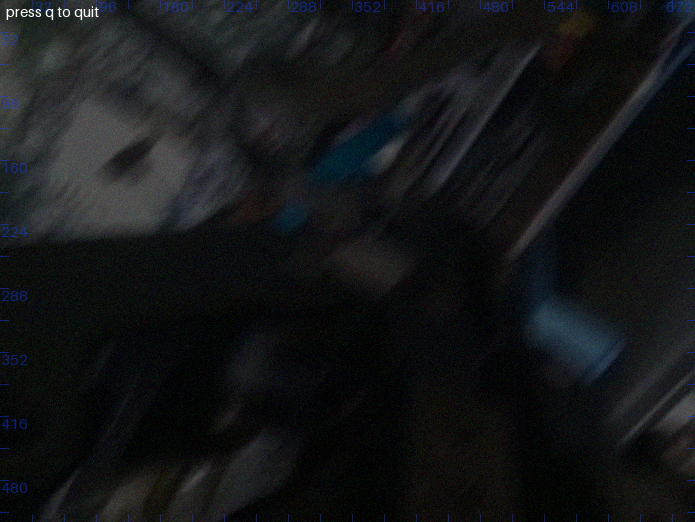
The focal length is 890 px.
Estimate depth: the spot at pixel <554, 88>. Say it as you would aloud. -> eighteen centimetres
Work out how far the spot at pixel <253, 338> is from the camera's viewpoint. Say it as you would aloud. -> eleven centimetres
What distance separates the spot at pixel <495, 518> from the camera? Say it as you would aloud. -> eight centimetres
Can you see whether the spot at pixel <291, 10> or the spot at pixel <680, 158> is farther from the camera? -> the spot at pixel <291, 10>
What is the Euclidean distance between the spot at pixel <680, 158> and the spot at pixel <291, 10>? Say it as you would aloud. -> fourteen centimetres
